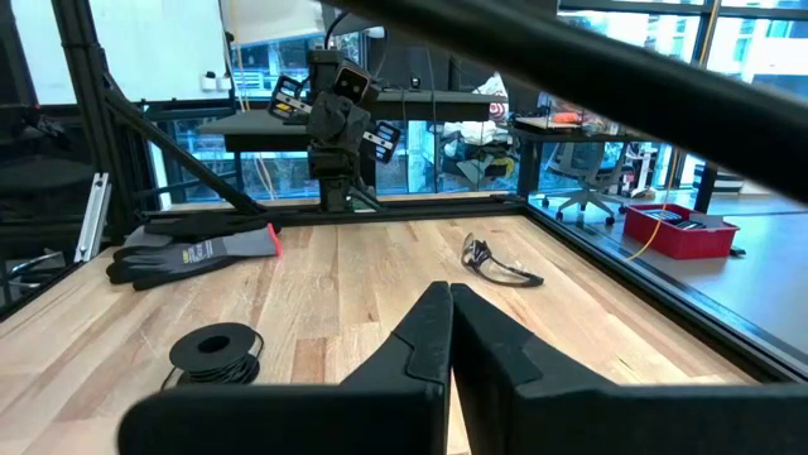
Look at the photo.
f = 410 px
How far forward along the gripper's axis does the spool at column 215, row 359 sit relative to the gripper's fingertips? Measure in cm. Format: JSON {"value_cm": 17.5}
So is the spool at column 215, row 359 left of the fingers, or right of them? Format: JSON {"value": "left"}
